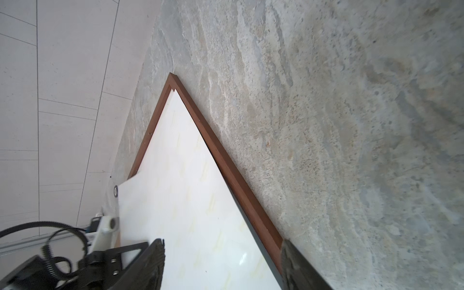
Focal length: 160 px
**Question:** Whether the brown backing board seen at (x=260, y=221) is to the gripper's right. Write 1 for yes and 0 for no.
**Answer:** 1

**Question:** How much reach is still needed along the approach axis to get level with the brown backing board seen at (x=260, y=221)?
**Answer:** Looks like 3 inches.

